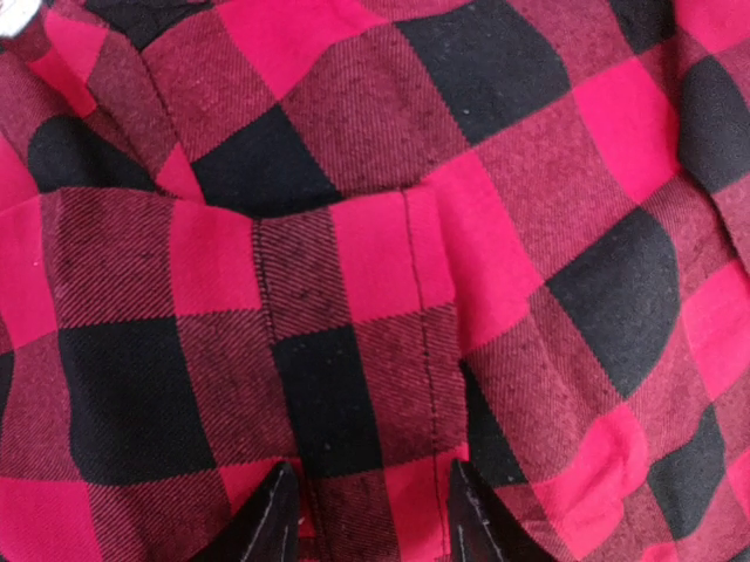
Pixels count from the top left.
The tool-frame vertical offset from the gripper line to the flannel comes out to 56 millimeters up.
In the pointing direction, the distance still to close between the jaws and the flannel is 19 millimeters.
